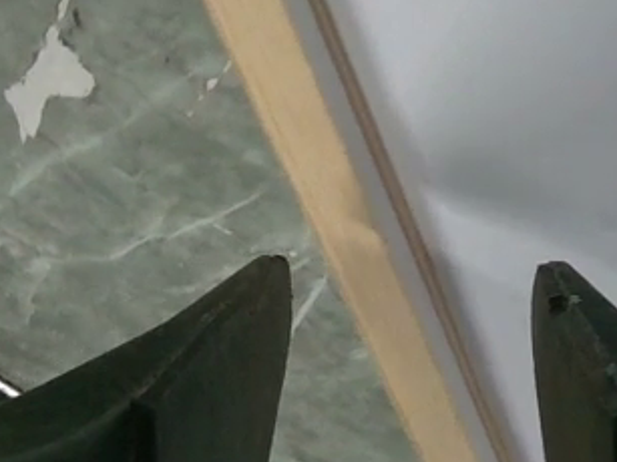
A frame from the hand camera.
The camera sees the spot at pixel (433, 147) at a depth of 165 millimeters.
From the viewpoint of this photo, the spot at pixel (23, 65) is 207 millimeters away.
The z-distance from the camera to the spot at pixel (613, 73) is 144 millimeters.
